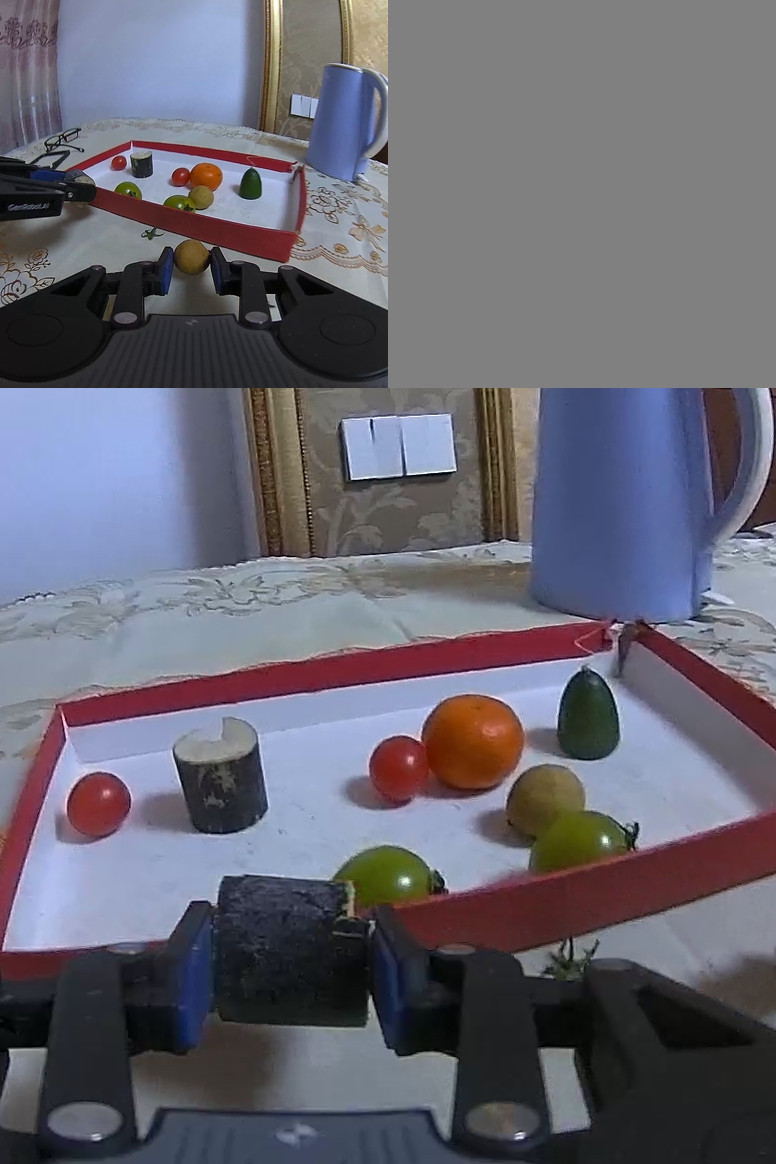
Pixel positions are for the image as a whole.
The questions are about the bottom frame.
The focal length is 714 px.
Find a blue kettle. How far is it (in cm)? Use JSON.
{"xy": [640, 466], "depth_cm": 43.6}
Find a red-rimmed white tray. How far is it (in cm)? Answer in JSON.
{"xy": [516, 902], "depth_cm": 19.2}
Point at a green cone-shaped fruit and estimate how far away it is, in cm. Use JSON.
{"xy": [588, 714], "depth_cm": 30.4}
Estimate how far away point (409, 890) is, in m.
0.202
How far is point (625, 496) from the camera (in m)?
0.449
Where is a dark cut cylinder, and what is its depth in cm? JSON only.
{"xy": [219, 782], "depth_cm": 27.5}
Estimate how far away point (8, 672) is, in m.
0.505
